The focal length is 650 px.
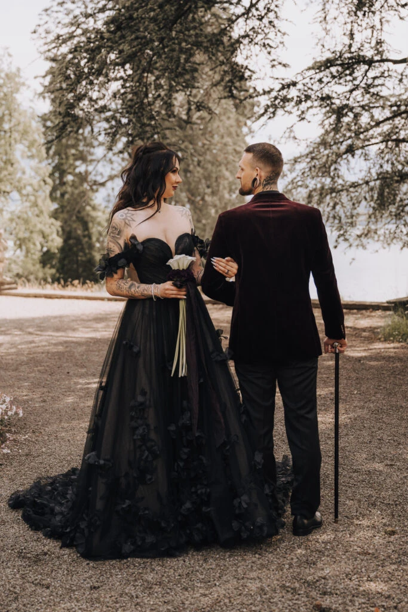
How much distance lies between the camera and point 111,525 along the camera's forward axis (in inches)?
134

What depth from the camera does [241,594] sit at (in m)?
2.89

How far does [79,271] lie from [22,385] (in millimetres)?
22648

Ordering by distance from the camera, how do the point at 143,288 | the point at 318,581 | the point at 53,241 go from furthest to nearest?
the point at 53,241 → the point at 143,288 → the point at 318,581

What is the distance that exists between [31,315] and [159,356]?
10810 millimetres

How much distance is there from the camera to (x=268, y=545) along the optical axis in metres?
3.40

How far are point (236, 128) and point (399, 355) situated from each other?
18232mm

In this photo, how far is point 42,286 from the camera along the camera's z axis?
2011 centimetres

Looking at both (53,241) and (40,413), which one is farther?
(53,241)

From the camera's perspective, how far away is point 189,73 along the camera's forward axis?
930 centimetres

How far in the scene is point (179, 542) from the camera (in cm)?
334

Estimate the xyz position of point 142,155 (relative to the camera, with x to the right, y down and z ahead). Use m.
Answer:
(-0.35, -0.85, 3.65)

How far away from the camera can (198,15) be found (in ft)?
31.0

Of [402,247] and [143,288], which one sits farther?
[402,247]

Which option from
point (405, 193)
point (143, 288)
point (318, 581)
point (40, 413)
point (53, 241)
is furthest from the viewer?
point (53, 241)

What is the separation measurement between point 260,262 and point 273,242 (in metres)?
0.12

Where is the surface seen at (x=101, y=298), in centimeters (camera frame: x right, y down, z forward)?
(-259, -19, 1644)

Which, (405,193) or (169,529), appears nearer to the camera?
(169,529)

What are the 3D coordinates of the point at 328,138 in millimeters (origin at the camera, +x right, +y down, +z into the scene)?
(2145, -2879, 11125)

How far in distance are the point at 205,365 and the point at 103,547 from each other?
1.08m

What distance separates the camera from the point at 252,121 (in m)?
10.5

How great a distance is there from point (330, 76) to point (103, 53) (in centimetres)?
340

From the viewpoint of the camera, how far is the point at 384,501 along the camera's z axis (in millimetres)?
3996
